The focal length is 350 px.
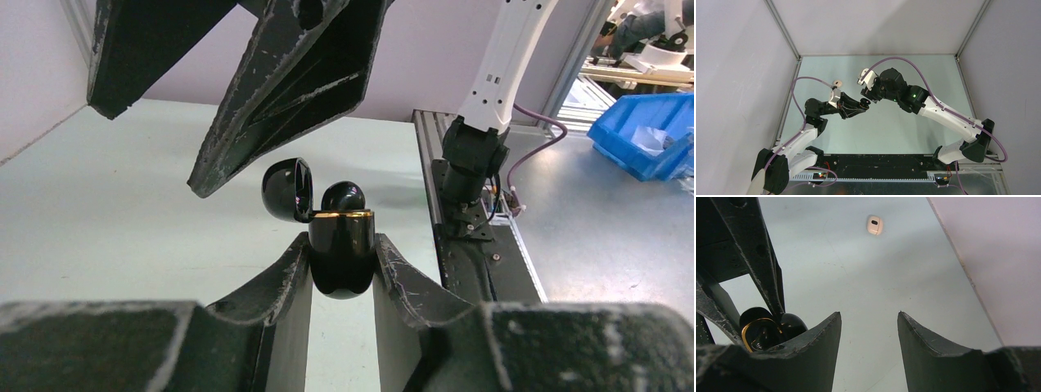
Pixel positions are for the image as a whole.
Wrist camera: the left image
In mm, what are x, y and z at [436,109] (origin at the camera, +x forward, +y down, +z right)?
(823, -203, 201)

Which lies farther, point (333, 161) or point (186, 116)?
point (186, 116)

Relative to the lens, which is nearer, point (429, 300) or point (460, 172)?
point (429, 300)

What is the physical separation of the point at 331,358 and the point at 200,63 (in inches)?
27.20

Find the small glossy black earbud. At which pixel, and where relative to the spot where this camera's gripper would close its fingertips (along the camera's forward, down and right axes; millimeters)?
(345,197), offset (-33, -19, 0)

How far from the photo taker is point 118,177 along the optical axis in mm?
573

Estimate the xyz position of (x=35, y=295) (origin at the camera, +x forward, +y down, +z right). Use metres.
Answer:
(0.401, 0.115, -0.361)

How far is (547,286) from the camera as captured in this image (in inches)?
18.25

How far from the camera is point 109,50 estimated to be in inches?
4.89

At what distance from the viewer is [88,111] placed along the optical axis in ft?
2.368

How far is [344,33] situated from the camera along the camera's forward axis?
4.83 inches

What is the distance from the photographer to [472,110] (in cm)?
46.9

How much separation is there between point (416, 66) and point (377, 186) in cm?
32.1

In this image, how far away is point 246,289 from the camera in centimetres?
8.8

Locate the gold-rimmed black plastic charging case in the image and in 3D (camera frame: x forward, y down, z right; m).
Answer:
(342, 265), at (0.111, 0.022, -0.002)

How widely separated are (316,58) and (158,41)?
0.065 m

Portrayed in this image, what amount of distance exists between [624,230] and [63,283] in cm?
79.9

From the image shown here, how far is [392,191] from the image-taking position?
0.597 meters

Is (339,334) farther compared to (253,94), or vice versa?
(339,334)
